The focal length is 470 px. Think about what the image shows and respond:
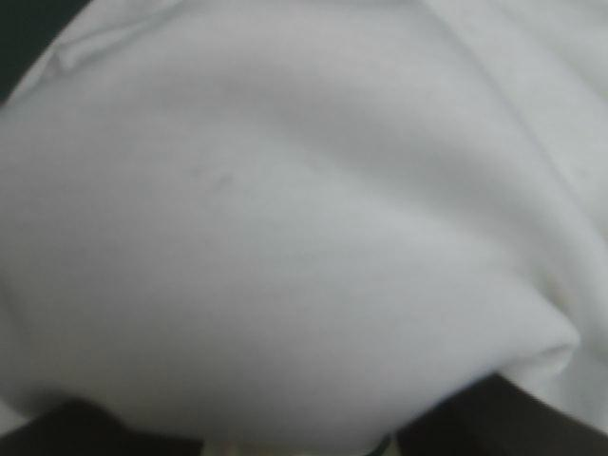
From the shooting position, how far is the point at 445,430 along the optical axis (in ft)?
0.245

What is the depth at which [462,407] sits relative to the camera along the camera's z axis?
2.80 inches

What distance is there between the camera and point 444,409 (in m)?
0.075

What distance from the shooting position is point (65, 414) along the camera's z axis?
0.222ft
